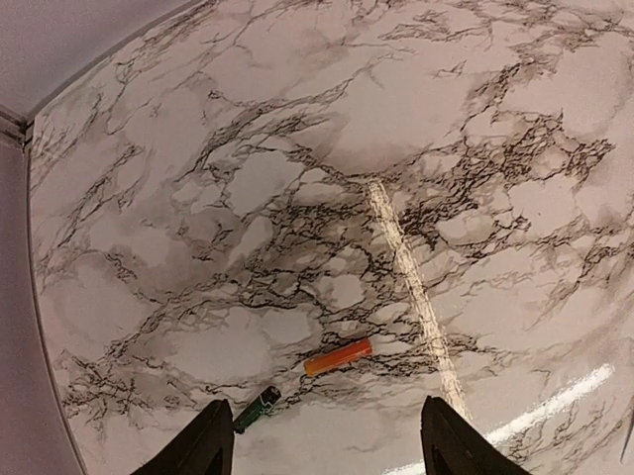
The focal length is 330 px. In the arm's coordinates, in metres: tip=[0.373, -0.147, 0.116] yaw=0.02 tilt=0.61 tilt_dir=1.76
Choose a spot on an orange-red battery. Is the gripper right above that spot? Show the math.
Orange-red battery: pixel (358, 350)
Going straight down, the gripper lands at: (349, 362)
Offset right in the picture ~ 0.005 m
Offset up in the picture ~ 0.007 m
Picture right, in the arm's axes = (cos(yaw), sin(yaw)) = (cos(0.02), sin(0.02)) = (1.000, 0.020)
Picture up, in the arm's axes = (-sin(yaw), cos(yaw)) = (-0.020, 1.000)
Move = offset right * picture right + offset up * picture up = 0.005 * (1.000, 0.020) + 0.007 * (-0.020, 1.000) = (0.005, 0.007) m
Target = tip + move = (0.373, -0.147) + (0.005, 0.007) = (0.378, -0.140) m
Distance to move = sqrt(0.005**2 + 0.007**2) = 0.009 m
Lined up (within 0.02 m)? 0.009 < 0.02, so yes
